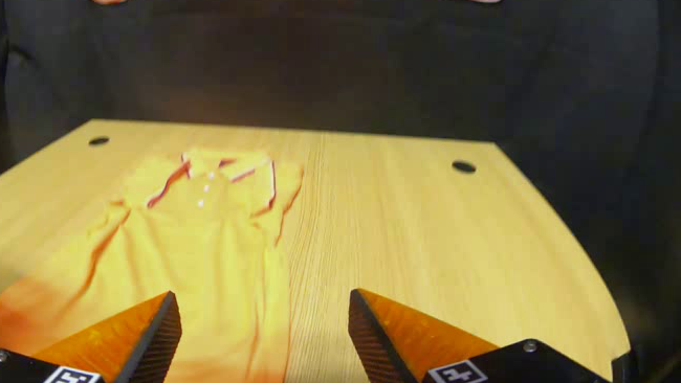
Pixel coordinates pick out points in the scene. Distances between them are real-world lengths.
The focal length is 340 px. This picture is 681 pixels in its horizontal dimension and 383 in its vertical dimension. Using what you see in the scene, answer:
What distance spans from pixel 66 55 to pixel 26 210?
493 millimetres

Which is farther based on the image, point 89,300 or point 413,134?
point 413,134

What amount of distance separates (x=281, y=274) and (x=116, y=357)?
0.27 meters

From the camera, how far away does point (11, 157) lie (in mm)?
614

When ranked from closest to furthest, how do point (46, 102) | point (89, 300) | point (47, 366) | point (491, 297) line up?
point (47, 366)
point (89, 300)
point (491, 297)
point (46, 102)

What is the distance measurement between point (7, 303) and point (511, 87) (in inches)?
36.12

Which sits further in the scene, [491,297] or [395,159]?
[395,159]

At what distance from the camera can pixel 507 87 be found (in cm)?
63.4

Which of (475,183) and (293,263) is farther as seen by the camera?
(475,183)

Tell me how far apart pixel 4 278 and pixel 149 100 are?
24.14 inches

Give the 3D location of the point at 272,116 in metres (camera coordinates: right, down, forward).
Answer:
(-0.147, -0.188, 0.717)

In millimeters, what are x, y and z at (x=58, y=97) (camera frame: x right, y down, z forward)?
(-700, -256, 592)

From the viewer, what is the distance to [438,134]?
0.72 m

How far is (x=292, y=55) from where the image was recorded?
2.057ft

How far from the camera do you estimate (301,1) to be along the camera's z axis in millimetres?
554

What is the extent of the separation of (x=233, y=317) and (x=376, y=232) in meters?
0.23

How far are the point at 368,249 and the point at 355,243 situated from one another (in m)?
0.02

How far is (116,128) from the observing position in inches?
26.64

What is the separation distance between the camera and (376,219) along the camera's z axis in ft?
1.57

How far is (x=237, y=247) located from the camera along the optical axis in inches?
14.63

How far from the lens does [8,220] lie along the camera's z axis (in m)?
0.32

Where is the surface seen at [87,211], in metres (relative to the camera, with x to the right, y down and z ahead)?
(-0.356, 0.046, 0.383)

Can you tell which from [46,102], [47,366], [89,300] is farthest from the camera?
[46,102]
